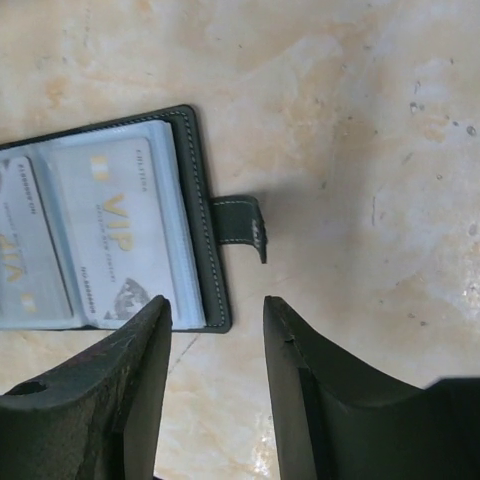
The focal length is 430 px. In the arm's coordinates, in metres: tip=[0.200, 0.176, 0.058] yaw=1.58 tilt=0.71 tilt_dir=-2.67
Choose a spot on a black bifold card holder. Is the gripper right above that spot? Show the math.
Black bifold card holder: at (93, 224)
Spot straight below the gripper: (259, 264)
Error right in the image ≈ -0.079 m
Error up in the image ≈ 0.015 m
Image right, in the arm's axes = (cos(yaw), sin(yaw)) = (cos(1.58), sin(1.58)) = (-0.009, 1.000)
Image up, in the arm's axes = (-sin(yaw), cos(yaw)) = (-1.000, -0.009)
Move = error right * image right + error up * image up = -0.079 * (-0.009, 1.000) + 0.015 * (-1.000, -0.009) = (-0.014, -0.079) m
Goal = tip + move = (0.200, 0.176) + (-0.014, -0.079) = (0.186, 0.097) m
Distance to move = sqrt((-0.014)^2 + (-0.079)^2) = 0.080 m
Lined up (within 0.02 m)? 0.080 >= 0.02, so no
